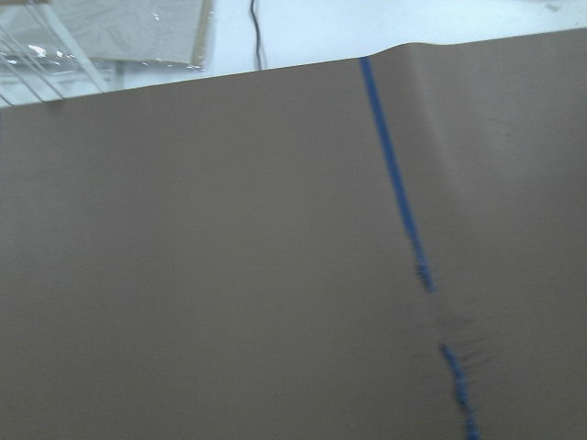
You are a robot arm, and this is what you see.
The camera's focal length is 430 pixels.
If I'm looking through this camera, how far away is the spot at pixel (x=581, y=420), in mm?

341 millimeters

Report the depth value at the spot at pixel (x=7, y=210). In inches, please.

16.7 inches

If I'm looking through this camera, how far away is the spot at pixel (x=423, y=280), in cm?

38.3 centimeters

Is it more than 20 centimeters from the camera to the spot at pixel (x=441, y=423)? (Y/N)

Y

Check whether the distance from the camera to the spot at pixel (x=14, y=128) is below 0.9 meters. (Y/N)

Y

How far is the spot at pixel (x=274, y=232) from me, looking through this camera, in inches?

15.9 inches

